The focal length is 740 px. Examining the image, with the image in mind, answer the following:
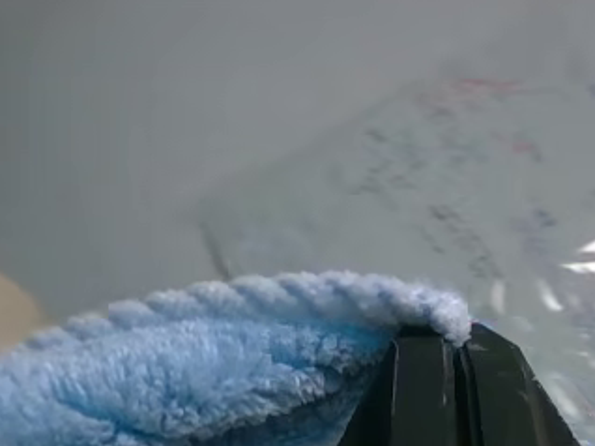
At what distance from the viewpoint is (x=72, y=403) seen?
11.1 cm

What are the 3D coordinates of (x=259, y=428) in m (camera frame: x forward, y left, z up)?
(0.125, 0.007, -0.035)

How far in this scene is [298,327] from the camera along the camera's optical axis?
120 mm

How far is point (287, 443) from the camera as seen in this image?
12.5 cm

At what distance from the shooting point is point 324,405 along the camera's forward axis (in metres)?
0.123

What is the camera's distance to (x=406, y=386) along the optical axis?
0.099 metres

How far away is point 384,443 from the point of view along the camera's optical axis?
0.088 metres

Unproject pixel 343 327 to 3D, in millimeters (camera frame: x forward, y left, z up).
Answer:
(119, -7, -17)

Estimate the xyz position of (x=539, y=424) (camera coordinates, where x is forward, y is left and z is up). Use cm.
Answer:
(9.2, -3.1, -2.6)

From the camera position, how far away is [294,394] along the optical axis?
0.384 ft

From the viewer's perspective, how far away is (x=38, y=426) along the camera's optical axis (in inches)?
4.29

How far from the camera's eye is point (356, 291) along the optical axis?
0.119 meters
